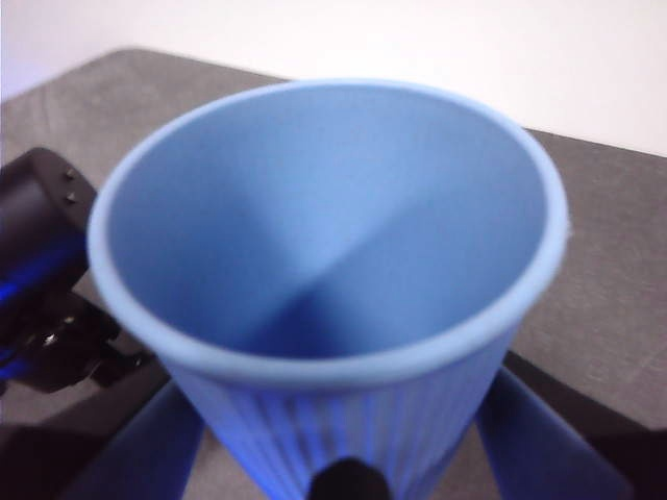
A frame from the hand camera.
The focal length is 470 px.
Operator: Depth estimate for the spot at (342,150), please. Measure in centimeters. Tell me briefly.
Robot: The spot at (342,150) sits about 11.2 centimeters away.
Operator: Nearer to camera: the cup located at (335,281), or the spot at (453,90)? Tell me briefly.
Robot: That's the cup located at (335,281).
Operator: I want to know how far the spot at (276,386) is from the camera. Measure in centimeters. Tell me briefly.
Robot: 5.6 centimeters.
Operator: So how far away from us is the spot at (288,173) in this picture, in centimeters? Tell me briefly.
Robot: That's 11.4 centimeters.
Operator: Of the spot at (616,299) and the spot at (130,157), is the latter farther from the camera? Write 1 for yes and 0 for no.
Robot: 0
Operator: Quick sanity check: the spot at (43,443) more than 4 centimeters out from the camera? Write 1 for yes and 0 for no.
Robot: 1
